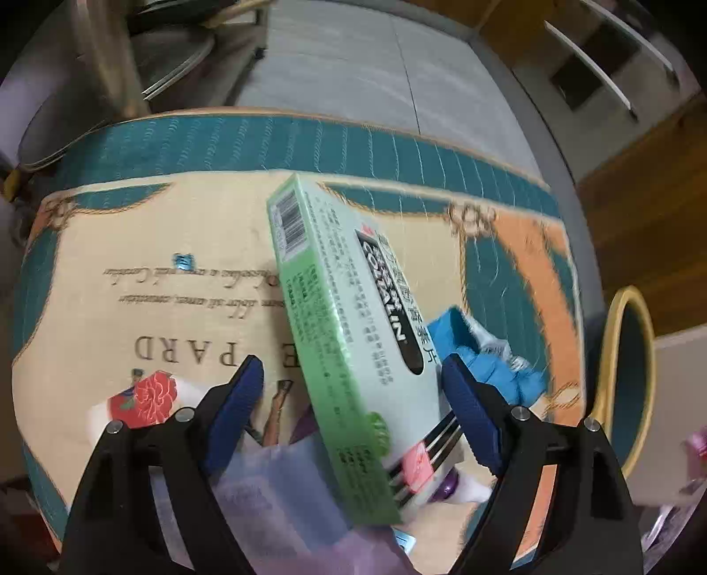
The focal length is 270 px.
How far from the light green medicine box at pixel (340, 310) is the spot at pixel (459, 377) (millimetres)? 53 mm.
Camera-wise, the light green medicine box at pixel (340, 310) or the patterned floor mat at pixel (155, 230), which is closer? The light green medicine box.
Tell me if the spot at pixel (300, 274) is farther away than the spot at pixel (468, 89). No.
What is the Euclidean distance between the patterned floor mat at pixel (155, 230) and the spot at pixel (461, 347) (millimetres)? 191 mm.
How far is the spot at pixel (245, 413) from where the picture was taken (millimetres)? 86 mm.
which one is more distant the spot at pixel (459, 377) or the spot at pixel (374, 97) The spot at pixel (374, 97).
